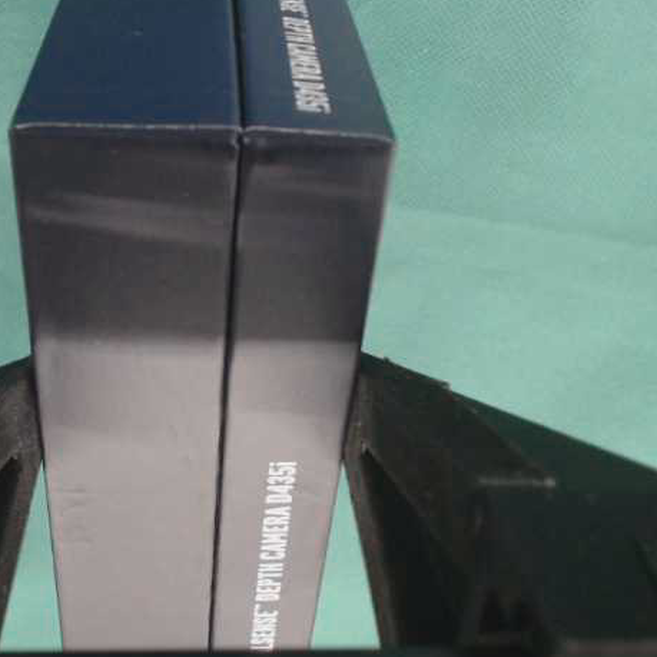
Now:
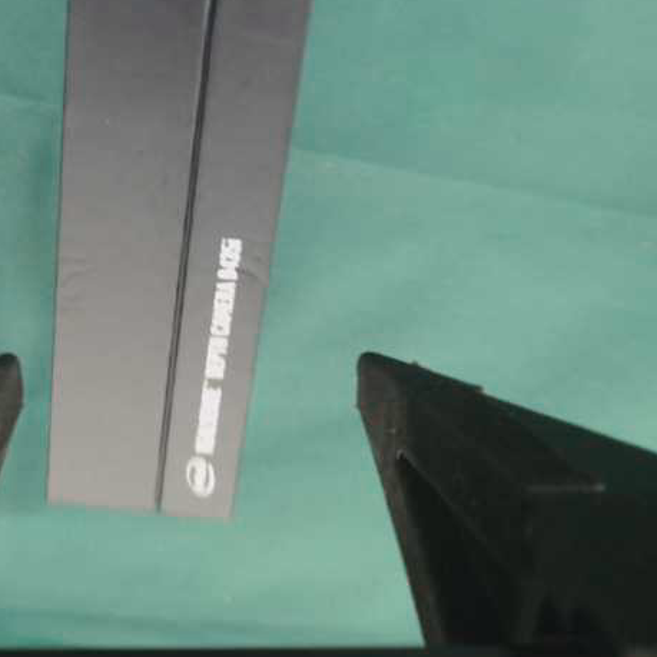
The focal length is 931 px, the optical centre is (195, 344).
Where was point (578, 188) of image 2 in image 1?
[581, 219]
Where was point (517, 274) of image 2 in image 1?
[514, 313]
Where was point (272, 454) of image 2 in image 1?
hidden
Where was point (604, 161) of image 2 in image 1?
[609, 188]
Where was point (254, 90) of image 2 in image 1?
hidden
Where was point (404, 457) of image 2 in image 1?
on the gripper
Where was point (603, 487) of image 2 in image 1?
on the gripper
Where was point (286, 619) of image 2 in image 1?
out of view
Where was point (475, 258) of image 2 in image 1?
[467, 297]
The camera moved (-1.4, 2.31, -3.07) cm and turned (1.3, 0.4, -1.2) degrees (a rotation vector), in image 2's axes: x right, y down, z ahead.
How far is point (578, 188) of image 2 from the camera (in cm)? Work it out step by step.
Same point in image 1: (581, 219)
Lens distortion: small
Corrected for the turn = (581, 219) rotated by (-1.3, -0.4, 1.2) degrees = (575, 249)
Parallax in y = 249 - 188 = 61 px
Pixels from centre = 249 - 344 = -95 px
Depth = (focal length * move down - pixels from centre * move ahead) / parallax = (931 * 2.31 - (-95) * (-3.07)) / 61 = (2150.61 - 291.65) / 61 = 1858.96 / 61 = 30.5 cm
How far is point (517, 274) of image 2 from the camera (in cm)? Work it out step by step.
Same point in image 1: (514, 313)
Lens distortion: small
Corrected for the turn = (514, 313) rotated by (-1.3, -0.4, 1.2) degrees = (507, 341)
Parallax in y = 341 - 274 = 67 px
Pixels from centre = 341 - 344 = -3 px
Depth = (focal length * move down - pixels from centre * move ahead) / parallax = (931 * 2.31 - (-3) * (-3.07)) / 67 = (2150.61 - 9.21) / 67 = 2141.4 / 67 = 32.0 cm
